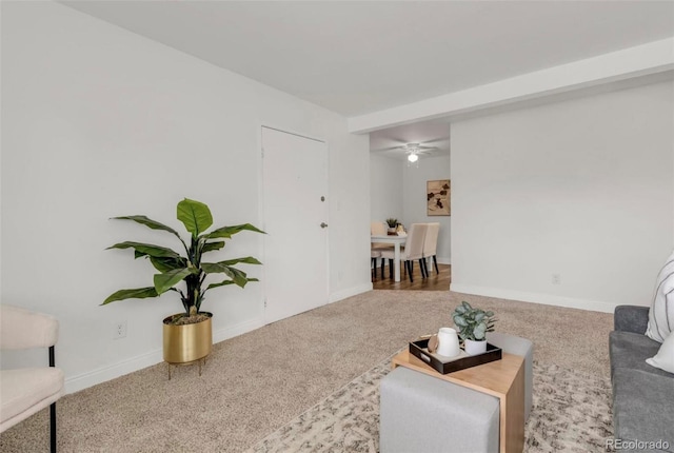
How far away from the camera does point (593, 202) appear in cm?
346

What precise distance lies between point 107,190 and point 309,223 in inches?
75.4

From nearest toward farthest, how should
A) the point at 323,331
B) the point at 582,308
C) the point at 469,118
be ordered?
the point at 323,331
the point at 582,308
the point at 469,118

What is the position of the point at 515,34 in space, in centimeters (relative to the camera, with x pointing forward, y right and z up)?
(234, 125, 134)

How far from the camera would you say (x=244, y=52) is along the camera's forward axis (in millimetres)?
2561

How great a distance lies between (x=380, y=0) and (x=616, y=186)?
3033 mm

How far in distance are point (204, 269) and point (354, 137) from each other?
288 cm

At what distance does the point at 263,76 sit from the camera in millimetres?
2992

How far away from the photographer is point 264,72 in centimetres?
291

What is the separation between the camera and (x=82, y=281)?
205 cm

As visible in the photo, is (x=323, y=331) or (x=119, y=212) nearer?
(x=119, y=212)

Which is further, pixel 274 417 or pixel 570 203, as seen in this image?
pixel 570 203

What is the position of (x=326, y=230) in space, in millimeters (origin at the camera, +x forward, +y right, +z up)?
(3893, -117, -43)

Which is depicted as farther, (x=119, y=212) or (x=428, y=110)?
(x=428, y=110)

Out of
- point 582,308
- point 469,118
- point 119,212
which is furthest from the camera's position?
point 469,118

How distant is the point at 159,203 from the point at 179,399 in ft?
4.32

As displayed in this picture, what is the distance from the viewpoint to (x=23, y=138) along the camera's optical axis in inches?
72.8

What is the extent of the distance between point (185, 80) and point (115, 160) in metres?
0.84

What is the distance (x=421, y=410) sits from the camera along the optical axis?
3.92 ft

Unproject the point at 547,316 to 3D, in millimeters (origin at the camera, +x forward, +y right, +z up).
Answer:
(3232, 2032, -871)

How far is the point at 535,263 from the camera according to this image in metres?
3.80

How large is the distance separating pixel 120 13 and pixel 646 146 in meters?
4.46

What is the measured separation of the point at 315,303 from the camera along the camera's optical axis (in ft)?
12.3
